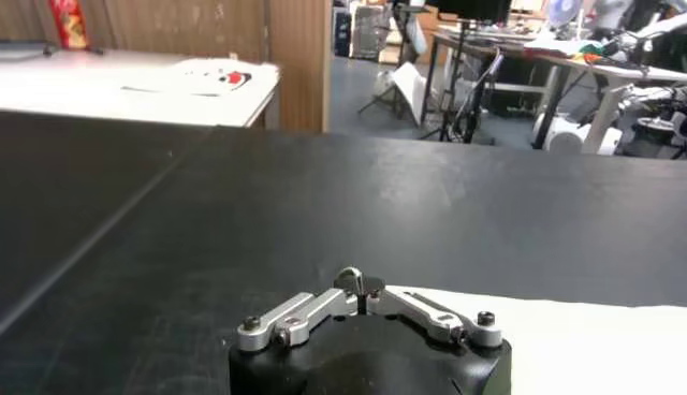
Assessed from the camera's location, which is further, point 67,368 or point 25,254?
point 25,254

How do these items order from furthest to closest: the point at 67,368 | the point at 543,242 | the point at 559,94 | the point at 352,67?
the point at 352,67 → the point at 559,94 → the point at 543,242 → the point at 67,368

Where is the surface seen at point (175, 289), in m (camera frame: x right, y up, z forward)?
(-0.118, -0.063, 0.245)

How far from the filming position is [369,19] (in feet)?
18.317

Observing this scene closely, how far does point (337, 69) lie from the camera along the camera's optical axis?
505.0cm

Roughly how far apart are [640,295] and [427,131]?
2858mm

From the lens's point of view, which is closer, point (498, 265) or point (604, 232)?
point (498, 265)

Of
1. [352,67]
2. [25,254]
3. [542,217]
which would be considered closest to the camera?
[25,254]

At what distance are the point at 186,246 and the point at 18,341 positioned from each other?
11.2cm

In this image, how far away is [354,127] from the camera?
117.20 inches

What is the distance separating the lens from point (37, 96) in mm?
601

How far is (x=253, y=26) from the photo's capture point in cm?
119.1

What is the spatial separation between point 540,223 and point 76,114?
656mm

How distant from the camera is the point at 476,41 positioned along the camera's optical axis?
2264 mm

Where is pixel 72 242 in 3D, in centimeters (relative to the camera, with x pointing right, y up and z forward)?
(-21.7, -3.5, 27.9)

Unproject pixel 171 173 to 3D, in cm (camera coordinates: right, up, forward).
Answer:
(-19.3, 2.8, 39.1)

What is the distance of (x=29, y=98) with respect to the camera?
1.926 ft

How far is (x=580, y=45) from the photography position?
1581mm

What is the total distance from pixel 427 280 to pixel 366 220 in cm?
8.9

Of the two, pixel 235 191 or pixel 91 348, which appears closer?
pixel 91 348

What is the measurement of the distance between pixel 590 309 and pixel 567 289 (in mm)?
27

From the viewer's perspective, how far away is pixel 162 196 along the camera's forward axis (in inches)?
13.71
